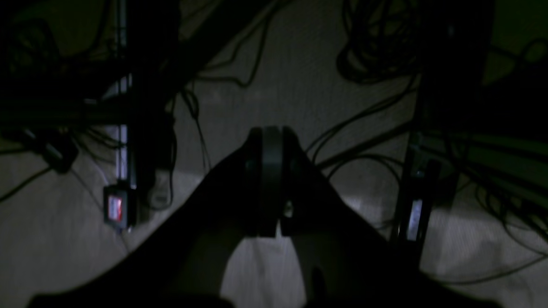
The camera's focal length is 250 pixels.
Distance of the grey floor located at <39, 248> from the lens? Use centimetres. About 120.3 centimetres.
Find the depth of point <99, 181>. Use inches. About 40.9 inches.
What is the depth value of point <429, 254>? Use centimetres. About 78.4 centimetres.
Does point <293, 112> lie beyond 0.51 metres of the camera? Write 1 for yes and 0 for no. 1
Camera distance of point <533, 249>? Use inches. About 28.1 inches.
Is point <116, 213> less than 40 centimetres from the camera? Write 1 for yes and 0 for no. 0
